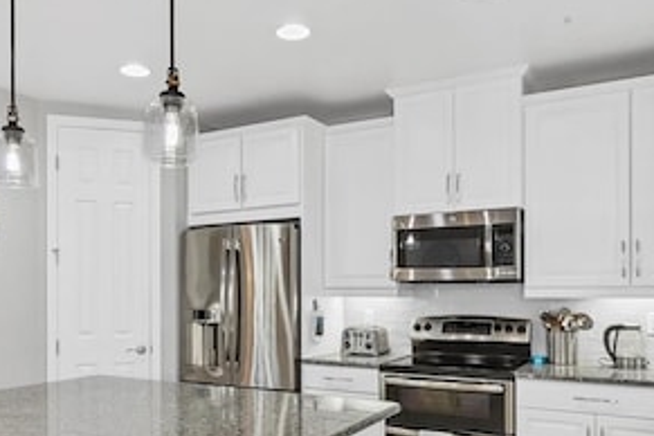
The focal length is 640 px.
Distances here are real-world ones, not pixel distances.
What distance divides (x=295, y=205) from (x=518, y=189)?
1328 millimetres

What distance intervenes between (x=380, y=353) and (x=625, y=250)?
1533mm

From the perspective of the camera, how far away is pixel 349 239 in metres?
4.21

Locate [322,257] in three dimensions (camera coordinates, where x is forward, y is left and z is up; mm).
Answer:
(4232, 45, -277)

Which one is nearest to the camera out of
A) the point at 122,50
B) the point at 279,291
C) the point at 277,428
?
the point at 277,428

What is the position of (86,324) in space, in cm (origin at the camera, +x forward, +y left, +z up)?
(404, 159, -71)

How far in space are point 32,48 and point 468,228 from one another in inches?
100

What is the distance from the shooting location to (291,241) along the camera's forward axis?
13.3ft

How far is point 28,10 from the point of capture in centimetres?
284

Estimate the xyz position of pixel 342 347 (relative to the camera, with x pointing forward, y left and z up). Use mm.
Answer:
(4151, -91, -864)

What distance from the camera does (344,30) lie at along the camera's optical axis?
126 inches

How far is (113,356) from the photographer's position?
4081 millimetres

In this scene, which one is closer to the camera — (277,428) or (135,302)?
(277,428)

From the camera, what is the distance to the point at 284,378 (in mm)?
3918

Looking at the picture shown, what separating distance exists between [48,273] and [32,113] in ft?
3.40

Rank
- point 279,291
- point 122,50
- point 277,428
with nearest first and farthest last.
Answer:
point 277,428 → point 122,50 → point 279,291

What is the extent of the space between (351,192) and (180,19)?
167 cm

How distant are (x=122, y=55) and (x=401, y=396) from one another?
2407 mm

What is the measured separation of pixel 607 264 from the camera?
11.5ft

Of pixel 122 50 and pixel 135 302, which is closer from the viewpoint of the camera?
pixel 122 50

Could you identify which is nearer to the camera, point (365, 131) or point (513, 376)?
point (513, 376)

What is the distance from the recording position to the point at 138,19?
297 cm

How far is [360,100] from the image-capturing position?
4338mm
